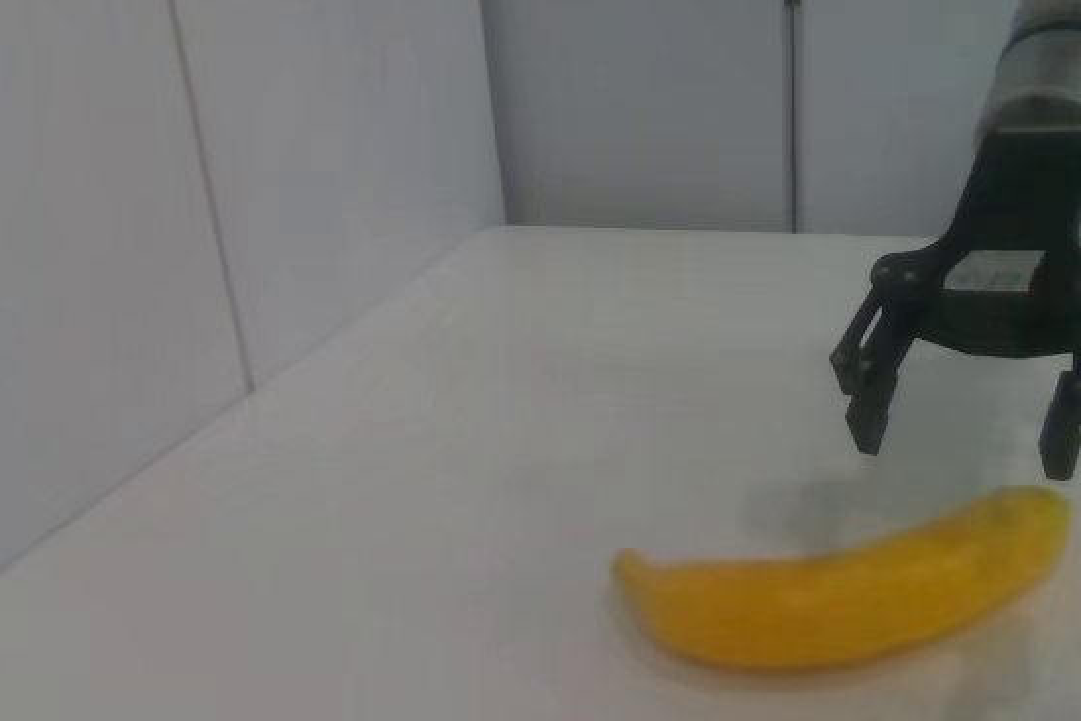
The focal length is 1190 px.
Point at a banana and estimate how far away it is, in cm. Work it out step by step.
Pixel: (850, 608)
Endpoints: (641, 623), (1058, 555)
Size in pixels = sqrt((1058 - 641)^2 + (623 - 555)^2) = 423 px
Real size: about 16.1 cm
Distance from the camera = focal length * real size / size in pixels = 1190 * 16.1 / 423 = 45.3 cm
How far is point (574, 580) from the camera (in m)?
0.487
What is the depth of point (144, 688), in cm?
44.6
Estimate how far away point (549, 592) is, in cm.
48.1
